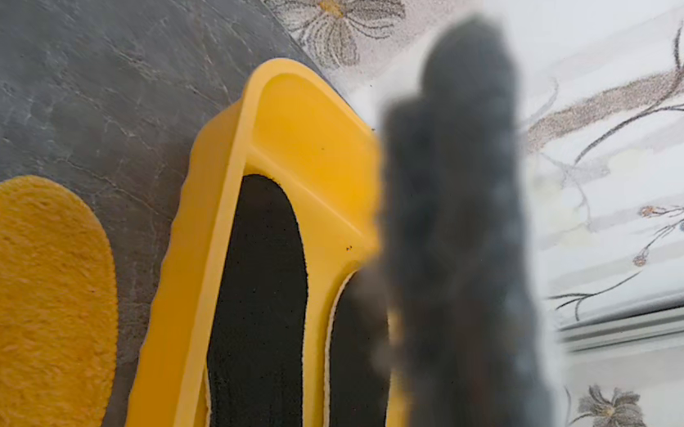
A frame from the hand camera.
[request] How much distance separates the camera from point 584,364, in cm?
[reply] 79.7 centimeters
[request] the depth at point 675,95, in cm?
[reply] 49.2 centimeters
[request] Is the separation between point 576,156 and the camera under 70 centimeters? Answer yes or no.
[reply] yes
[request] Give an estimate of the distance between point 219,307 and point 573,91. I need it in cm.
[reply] 37.6 centimeters
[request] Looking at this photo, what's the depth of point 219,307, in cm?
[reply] 31.2 centimeters
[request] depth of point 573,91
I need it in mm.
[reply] 507 millimeters
